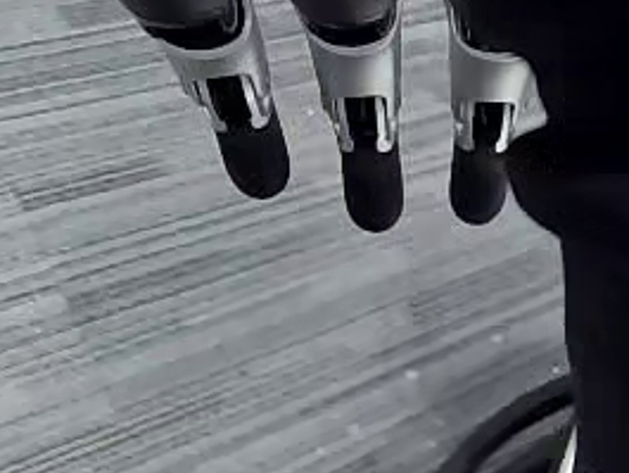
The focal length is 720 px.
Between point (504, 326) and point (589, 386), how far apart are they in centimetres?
71.1

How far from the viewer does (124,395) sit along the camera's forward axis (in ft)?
2.260

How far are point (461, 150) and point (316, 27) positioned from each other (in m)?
0.053

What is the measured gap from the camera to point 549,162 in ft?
0.200

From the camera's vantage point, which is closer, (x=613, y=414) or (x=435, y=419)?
(x=613, y=414)

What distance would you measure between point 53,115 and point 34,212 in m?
0.112

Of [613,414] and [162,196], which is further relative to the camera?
[162,196]

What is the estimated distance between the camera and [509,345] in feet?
2.427

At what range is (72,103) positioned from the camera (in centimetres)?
83.7

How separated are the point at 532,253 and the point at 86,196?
1.507ft

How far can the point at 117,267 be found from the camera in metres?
0.749

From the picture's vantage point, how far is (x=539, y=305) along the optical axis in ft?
2.513

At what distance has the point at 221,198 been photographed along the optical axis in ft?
2.609

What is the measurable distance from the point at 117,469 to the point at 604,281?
65.8cm

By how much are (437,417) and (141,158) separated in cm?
39.9

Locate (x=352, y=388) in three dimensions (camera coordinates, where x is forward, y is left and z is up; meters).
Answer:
(0.705, -0.036, -0.148)

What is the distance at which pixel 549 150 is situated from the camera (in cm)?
6.2

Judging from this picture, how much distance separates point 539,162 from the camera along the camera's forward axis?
0.205 feet

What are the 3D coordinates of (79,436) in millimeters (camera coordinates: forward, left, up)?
(669, 192, -171)

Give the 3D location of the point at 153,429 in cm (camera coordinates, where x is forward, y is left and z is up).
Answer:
(67.5, 13.6, -17.0)
